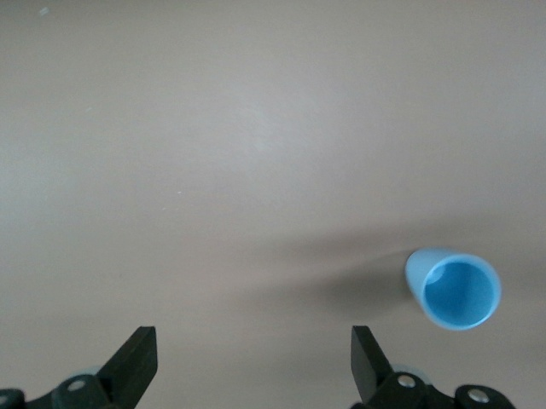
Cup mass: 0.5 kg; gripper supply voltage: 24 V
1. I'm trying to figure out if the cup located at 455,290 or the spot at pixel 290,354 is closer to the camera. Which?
The cup located at 455,290.
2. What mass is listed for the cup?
The cup's listed mass is 0.5 kg.
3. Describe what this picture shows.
A light blue cup sits on a plain, pale greyish-beige surface, with two black gripper fingers reaching in from the bottom edge.
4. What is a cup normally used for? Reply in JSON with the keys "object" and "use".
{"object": "cup", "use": "holding drinks"}
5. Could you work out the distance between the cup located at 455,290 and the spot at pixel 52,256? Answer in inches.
22.6 in.
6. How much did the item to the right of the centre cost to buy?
I can't tell its price from the photo.
